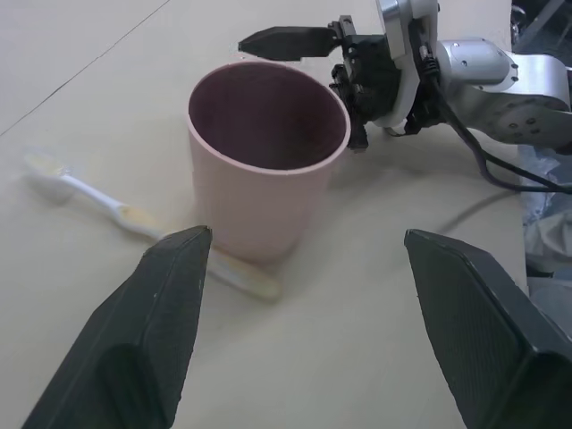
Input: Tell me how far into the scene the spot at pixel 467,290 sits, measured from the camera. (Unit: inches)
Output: 2.8 in, roughly.
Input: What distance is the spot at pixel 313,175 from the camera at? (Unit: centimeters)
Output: Looks like 17.1 cm.
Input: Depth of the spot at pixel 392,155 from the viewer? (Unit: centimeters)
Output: About 30.4 cm.
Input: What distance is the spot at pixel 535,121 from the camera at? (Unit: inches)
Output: Estimated at 11.0 in.
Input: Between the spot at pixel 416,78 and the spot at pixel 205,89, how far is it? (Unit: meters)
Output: Straight line: 0.146 m.
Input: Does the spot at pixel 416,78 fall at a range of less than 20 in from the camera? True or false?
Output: True.
